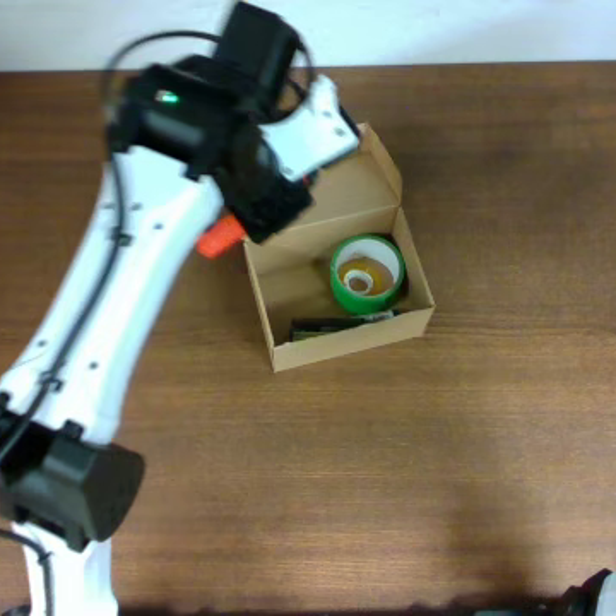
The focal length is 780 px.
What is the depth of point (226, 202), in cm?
66.2
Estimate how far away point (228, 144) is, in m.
0.487
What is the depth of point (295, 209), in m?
0.649
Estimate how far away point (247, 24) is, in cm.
53.7
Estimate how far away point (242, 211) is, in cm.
65.9
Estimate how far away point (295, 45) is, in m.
0.571
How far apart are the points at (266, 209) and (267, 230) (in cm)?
1.7
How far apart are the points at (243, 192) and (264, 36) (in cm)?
12.2
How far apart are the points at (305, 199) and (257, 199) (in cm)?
4.0
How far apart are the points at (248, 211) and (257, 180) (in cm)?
5.7
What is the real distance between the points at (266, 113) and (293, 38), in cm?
6.0
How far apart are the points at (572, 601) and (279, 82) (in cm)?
52.5
